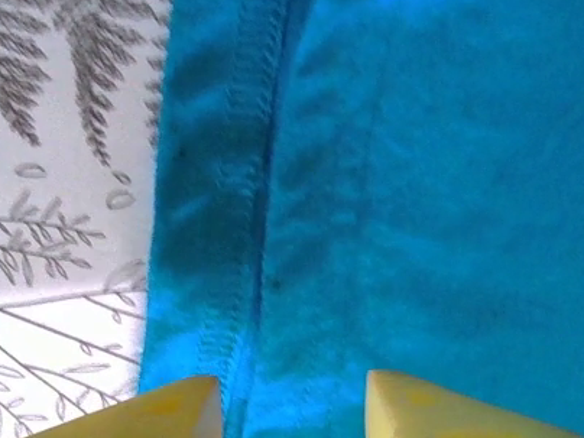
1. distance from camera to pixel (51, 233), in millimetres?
around 108 mm
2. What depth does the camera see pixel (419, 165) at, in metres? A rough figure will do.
around 0.12 m
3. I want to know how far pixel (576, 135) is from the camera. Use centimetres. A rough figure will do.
around 12 cm
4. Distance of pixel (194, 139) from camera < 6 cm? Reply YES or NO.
NO
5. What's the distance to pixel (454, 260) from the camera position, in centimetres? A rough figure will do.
around 12 cm
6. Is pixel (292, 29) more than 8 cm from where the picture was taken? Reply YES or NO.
YES
